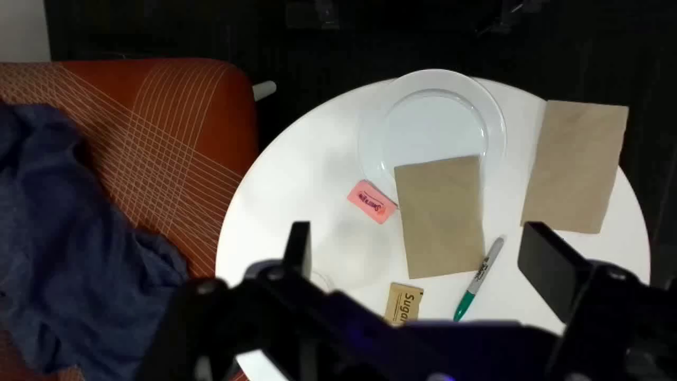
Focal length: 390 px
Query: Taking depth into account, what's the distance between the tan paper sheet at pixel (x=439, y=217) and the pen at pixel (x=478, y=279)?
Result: Approximately 105 mm.
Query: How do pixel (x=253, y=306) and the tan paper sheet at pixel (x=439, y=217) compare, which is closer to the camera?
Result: Pixel (x=253, y=306), by the look of it.
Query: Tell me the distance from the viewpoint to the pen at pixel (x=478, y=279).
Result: The depth is 531 mm.
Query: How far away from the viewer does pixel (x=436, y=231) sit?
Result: Close to 522 mm.
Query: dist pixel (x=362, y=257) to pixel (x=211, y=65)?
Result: ~548 mm
